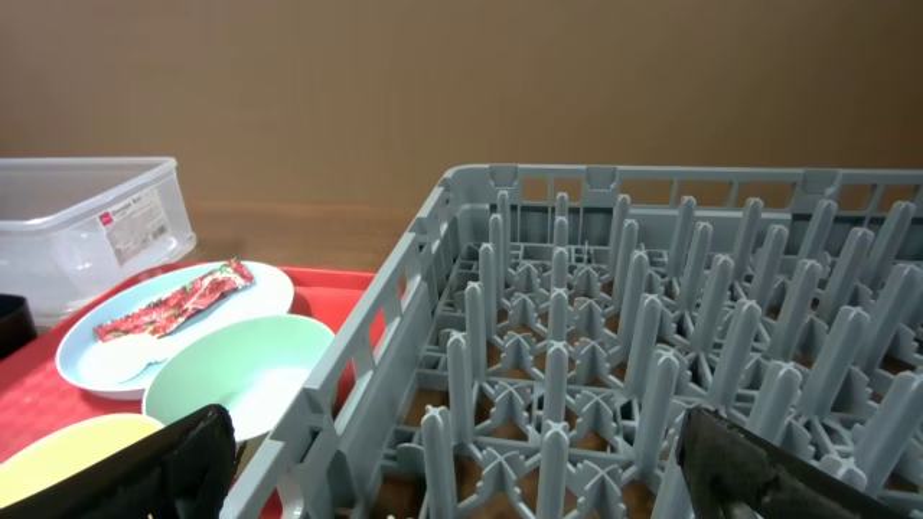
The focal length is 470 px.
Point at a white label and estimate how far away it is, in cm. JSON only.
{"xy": [133, 221], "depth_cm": 48.3}
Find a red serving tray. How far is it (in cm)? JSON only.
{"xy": [43, 404], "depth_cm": 34.4}
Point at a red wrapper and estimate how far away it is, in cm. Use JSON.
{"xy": [165, 315], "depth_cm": 41.6}
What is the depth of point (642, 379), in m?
0.299
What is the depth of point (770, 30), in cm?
48.1
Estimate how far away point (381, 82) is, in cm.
58.5
